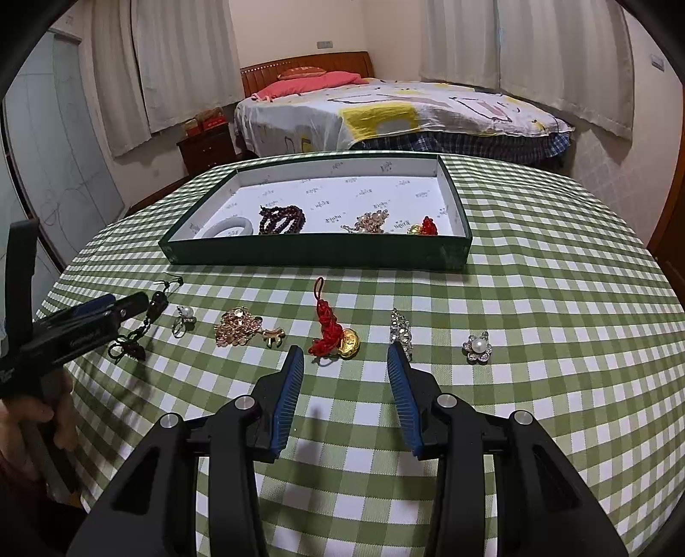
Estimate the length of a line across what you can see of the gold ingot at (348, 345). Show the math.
Physical size: about 2.0 cm
Edge pixels: (345, 358), (354, 330)
Apparent size = sqrt((354 - 345)^2 + (358 - 330)^2) = 29 px
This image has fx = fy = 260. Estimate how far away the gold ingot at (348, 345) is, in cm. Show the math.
Distance = focal length * physical size / apparent size = 260 * 2.0 / 29 = 17.9 cm
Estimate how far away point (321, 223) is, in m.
0.286
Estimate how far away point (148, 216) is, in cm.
42.2
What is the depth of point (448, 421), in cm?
6.9
